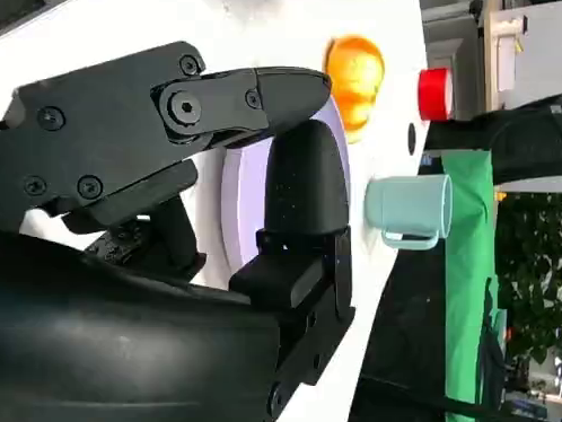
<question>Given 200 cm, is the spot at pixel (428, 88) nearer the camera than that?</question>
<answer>Yes</answer>
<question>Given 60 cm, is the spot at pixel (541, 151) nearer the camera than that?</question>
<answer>No</answer>
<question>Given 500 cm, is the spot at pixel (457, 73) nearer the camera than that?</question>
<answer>Yes</answer>
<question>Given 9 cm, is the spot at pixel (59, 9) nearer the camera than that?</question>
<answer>No</answer>
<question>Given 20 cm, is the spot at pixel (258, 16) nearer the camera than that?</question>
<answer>No</answer>
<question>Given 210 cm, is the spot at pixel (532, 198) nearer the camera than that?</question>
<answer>No</answer>
